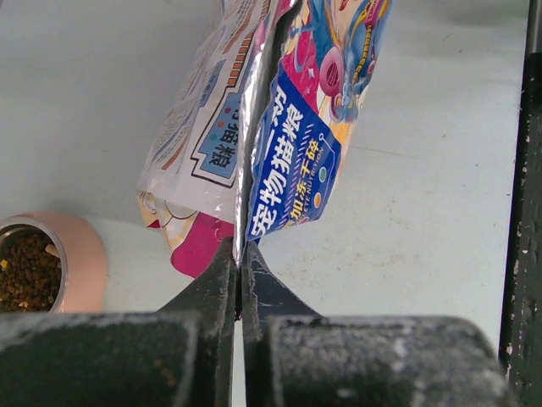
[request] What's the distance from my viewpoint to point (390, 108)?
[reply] Approximately 16.5 in
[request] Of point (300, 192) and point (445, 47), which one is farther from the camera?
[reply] Point (445, 47)
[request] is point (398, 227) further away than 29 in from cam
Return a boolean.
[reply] False
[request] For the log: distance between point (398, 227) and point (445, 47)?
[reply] Approximately 8.4 in
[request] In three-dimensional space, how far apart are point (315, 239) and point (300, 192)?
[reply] Approximately 6.1 in
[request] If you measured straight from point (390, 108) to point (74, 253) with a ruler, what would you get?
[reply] Approximately 15.2 in
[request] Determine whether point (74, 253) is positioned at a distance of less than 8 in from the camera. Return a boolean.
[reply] False
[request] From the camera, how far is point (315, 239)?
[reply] Approximately 15.7 in
